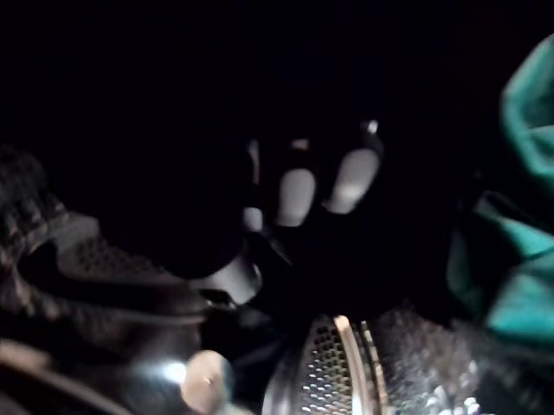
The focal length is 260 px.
- how far away is the surface at (x=196, y=281) from the camera in this shot
[cm] Format: JSON
- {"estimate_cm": 8}
- What is the depth value of the surface at (x=74, y=233) in cm? Format: JSON
- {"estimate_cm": 9}
- how far apart the surface at (x=74, y=233) and the surface at (x=234, y=285)
[cm] Format: JSON
- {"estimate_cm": 6}
- How far back from the lens is the surface at (x=89, y=245) in cm? Format: JSON
- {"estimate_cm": 9}
- depth of the surface at (x=89, y=281)
[cm] Format: JSON
- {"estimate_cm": 10}
- How far into the scene is the surface at (x=234, y=285), counting from the camera in cm? Format: JSON
- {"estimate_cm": 8}
- The surface at (x=75, y=238) is how far from the camera in cm? Format: JSON
- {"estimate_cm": 9}
